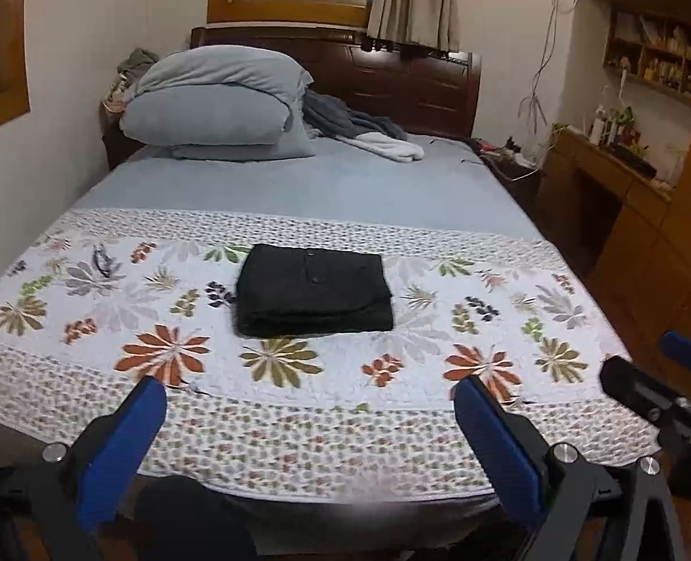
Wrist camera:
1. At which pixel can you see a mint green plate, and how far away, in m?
not in frame
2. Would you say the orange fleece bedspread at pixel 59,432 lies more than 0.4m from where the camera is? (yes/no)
orange fleece bedspread not found
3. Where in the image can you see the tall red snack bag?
not in frame
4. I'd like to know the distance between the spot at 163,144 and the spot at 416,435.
1.478m
